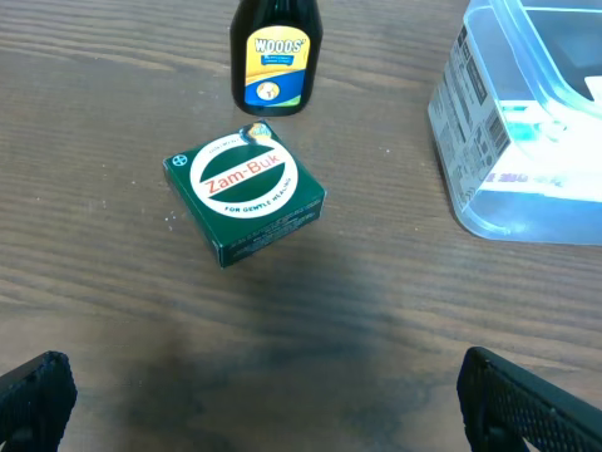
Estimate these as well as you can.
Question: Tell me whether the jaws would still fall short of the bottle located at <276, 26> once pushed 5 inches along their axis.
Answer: yes

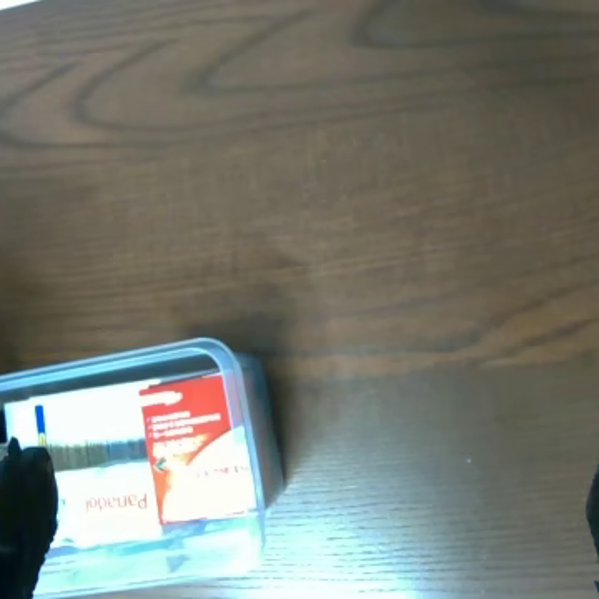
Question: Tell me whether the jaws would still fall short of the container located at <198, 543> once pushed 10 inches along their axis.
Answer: no

